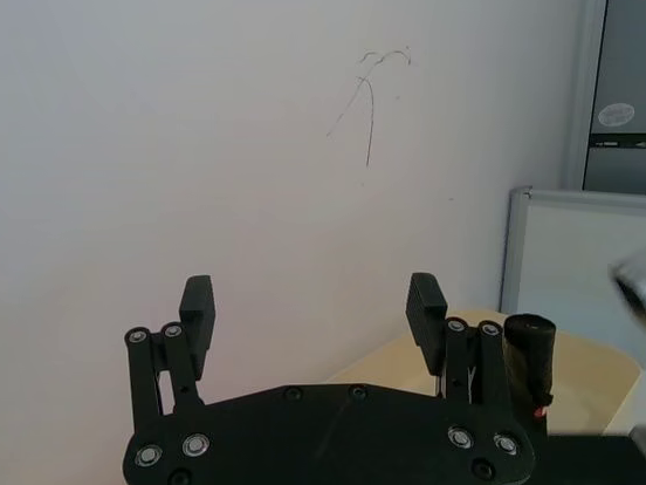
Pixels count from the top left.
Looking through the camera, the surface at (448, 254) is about 79.9cm away.
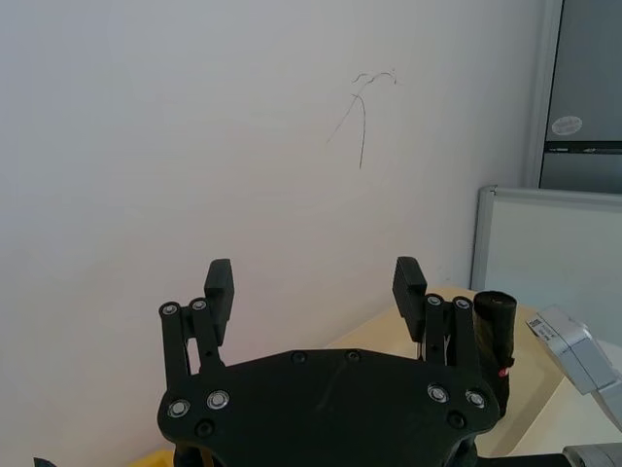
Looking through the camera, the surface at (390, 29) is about 57.7cm away.
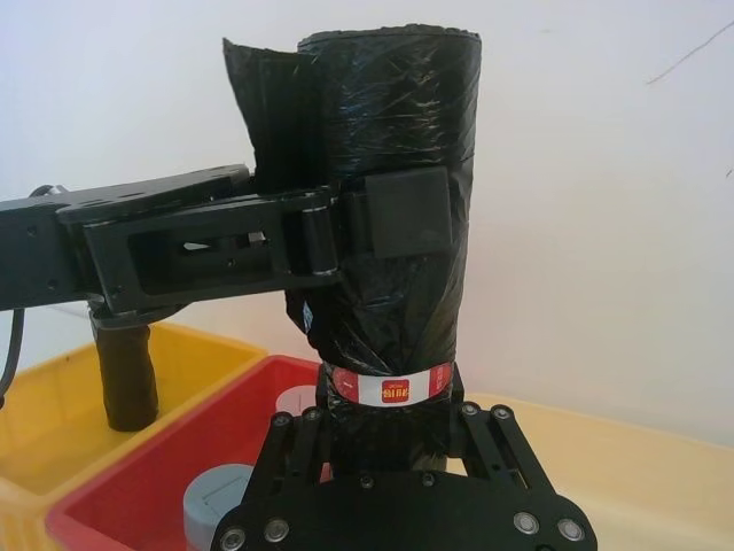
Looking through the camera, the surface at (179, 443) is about 34.9cm away.
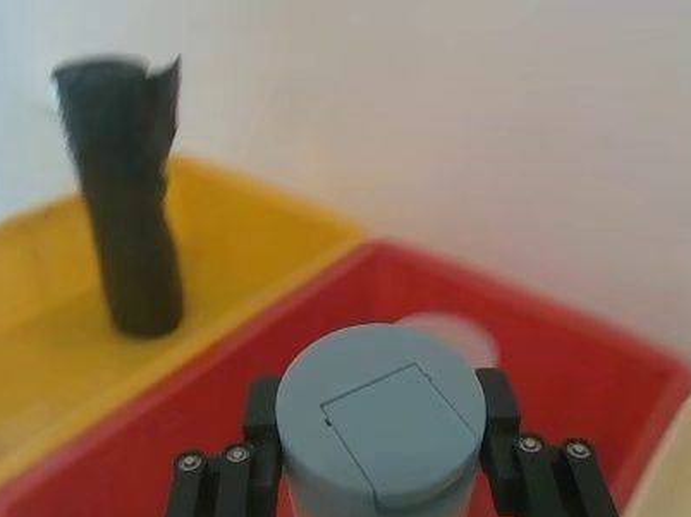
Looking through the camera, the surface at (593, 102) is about 36.8cm away.
